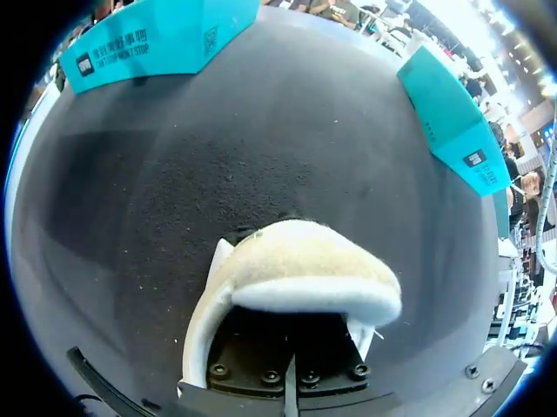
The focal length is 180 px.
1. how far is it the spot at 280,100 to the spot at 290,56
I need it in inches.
5.2
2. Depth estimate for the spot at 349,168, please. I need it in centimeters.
19.0
